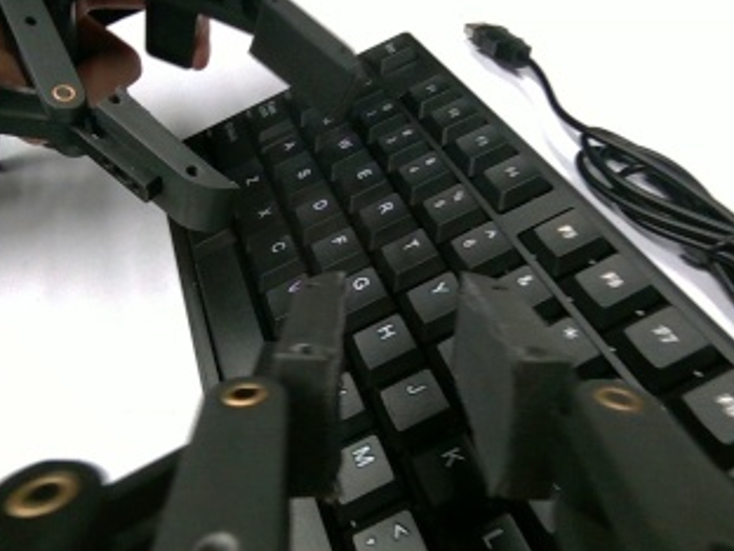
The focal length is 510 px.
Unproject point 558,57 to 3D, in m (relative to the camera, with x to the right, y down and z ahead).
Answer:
(0.083, -0.094, 0.224)

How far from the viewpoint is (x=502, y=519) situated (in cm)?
10.9

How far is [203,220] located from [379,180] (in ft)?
0.203

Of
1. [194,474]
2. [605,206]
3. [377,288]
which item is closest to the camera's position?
[194,474]

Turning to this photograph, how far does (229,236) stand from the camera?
0.179 metres

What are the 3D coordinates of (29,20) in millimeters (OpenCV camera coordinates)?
(-94, -71, 138)

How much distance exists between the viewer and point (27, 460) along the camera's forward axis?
164mm

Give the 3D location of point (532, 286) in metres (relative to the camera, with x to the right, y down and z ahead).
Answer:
(0.044, 0.003, 0.139)

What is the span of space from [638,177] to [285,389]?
6.10 inches

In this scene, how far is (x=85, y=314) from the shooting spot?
0.196 metres

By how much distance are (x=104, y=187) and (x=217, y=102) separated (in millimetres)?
71

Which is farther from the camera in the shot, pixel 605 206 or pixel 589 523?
pixel 605 206

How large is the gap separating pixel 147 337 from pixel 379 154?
0.354ft

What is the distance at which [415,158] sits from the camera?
182 mm

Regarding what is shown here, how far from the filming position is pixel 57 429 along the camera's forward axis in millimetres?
168

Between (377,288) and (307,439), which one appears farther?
(377,288)

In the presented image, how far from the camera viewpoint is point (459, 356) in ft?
0.317

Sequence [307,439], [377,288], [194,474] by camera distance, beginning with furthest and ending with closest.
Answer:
[377,288] → [307,439] → [194,474]

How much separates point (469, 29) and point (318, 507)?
218mm

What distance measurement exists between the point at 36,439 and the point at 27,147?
0.623ft

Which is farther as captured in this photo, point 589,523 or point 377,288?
point 377,288

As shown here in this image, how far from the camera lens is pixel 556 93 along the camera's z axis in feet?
0.694

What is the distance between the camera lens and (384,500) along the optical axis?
118mm
